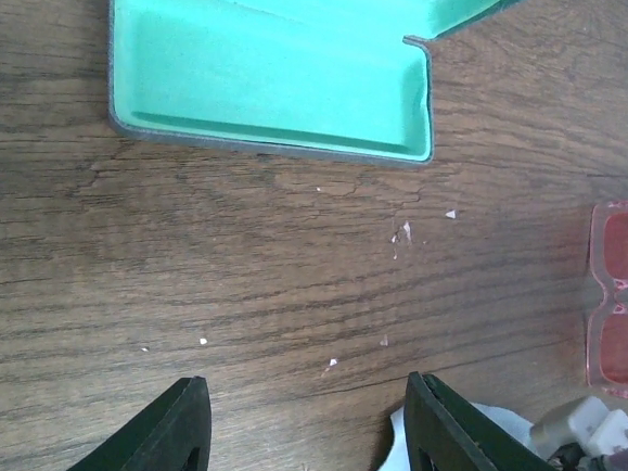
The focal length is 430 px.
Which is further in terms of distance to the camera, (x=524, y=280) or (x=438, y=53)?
(x=524, y=280)

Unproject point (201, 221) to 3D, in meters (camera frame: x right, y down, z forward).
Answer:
(-0.050, -0.006, 0.188)

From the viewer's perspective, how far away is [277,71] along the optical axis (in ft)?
0.681

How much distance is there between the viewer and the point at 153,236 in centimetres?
17.7

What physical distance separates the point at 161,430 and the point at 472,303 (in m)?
0.236

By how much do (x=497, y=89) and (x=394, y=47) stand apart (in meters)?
0.100

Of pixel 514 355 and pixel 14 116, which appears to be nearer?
pixel 14 116

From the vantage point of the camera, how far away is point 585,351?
324 mm

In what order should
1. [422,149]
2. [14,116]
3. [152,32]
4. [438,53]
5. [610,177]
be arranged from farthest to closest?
[610,177], [438,53], [422,149], [152,32], [14,116]

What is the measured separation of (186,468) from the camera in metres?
0.078

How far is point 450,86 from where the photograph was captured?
26.7 cm

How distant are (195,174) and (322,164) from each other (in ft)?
0.216

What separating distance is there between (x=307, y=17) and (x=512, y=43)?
0.172 m

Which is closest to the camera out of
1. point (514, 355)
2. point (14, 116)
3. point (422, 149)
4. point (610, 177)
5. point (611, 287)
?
point (14, 116)

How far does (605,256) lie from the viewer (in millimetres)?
325

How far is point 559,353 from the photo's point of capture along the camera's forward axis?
30.8 cm

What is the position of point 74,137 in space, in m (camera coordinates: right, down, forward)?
(-0.094, -0.039, 0.165)

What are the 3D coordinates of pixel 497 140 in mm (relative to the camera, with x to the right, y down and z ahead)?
(122, -63, 286)

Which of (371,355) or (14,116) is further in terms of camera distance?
(371,355)

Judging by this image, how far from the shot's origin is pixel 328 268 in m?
0.218

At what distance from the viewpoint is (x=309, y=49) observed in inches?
8.47

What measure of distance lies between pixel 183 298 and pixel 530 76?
0.932 ft
